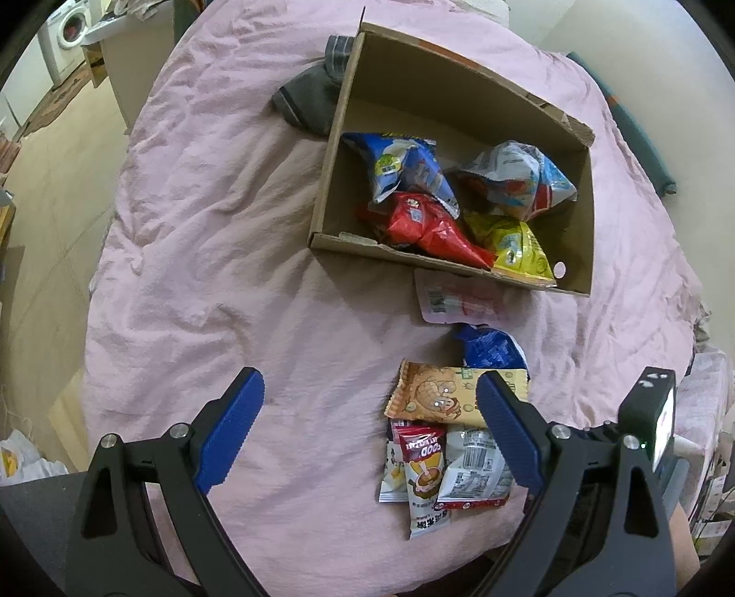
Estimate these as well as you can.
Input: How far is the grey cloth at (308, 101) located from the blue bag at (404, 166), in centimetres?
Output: approx 15.8 centimetres
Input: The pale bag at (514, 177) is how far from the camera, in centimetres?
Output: Roughly 20.5 centimetres from the viewpoint.
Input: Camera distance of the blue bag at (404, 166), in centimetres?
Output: 20.8 centimetres or so.
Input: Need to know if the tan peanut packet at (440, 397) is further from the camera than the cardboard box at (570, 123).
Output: no
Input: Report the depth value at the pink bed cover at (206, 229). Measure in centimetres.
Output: It's roughly 21.4 centimetres from the lens.
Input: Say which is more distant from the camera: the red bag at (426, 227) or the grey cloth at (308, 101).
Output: The grey cloth is the farther one.
